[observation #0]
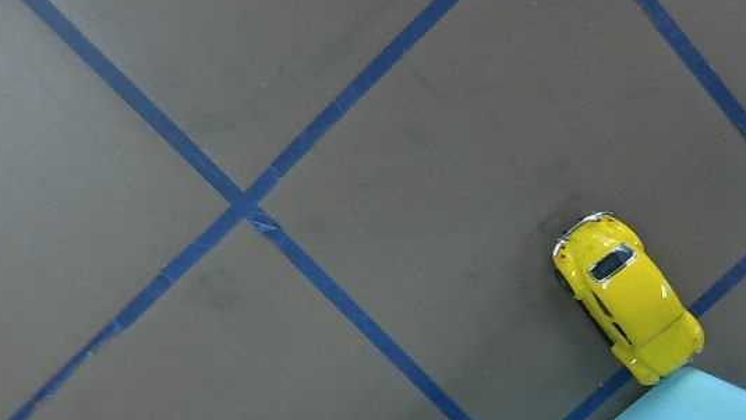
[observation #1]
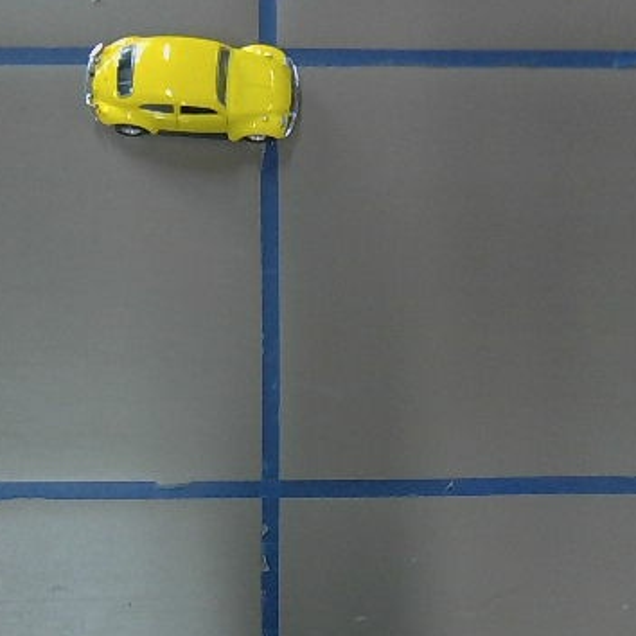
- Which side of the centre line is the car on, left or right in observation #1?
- left
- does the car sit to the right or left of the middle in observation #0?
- right
